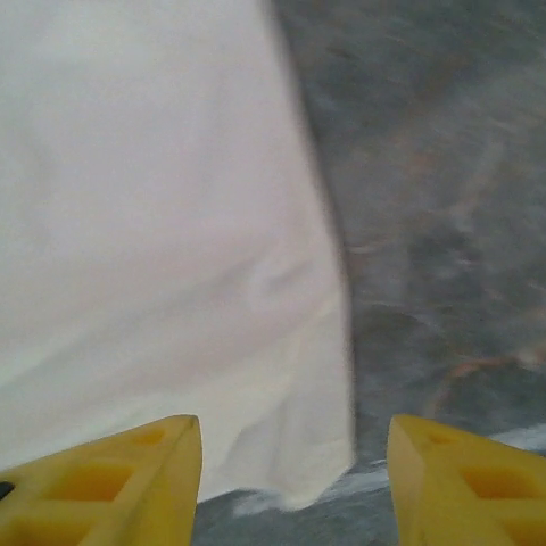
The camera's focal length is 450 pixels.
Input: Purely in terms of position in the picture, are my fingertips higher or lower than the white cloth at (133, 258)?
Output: lower
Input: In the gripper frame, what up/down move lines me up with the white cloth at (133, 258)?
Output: 2.5 cm down
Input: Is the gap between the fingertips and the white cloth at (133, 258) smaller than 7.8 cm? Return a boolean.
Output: false
